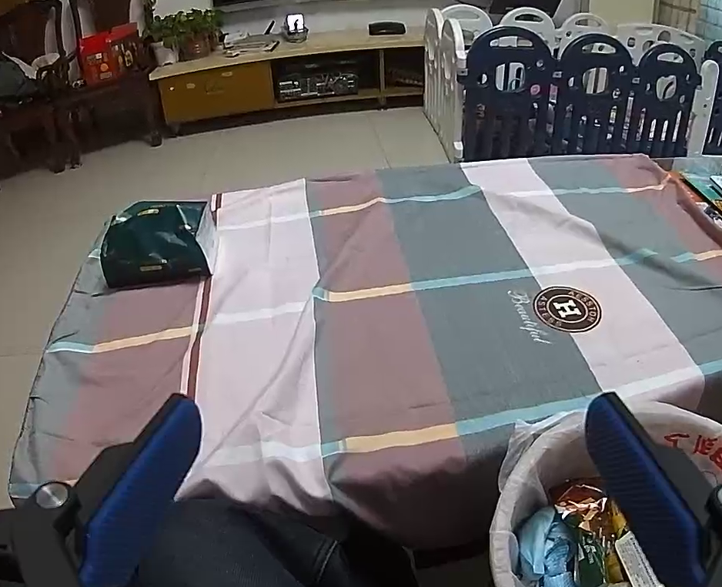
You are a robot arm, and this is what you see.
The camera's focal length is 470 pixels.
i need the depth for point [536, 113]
1657 mm

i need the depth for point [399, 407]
433 mm

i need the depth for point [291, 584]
284 mm

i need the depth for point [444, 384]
450 mm

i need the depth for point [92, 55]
1971 mm

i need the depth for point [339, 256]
620 mm

